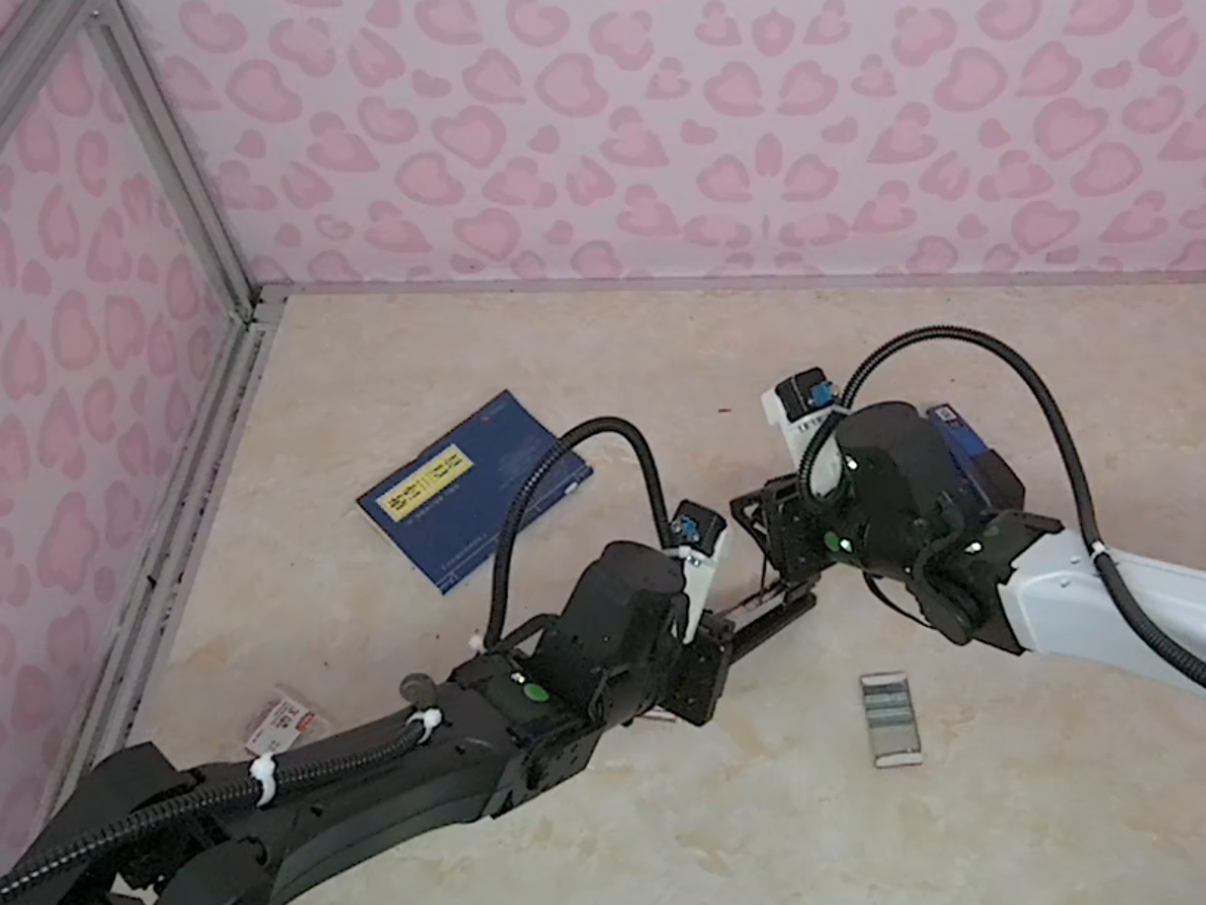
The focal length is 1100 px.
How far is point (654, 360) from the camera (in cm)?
116.8
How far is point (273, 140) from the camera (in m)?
1.110
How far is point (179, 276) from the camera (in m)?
1.148
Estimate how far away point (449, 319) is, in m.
1.211
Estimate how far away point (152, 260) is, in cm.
110.2
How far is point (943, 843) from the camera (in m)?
0.853
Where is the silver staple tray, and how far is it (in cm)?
(889, 709), 91.5 cm
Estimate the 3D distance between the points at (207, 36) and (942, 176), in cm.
73.0
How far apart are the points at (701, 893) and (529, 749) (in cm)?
30.3
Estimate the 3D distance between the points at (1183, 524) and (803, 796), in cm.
44.8
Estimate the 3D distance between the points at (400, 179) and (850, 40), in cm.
48.2
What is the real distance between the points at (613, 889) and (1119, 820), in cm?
39.7
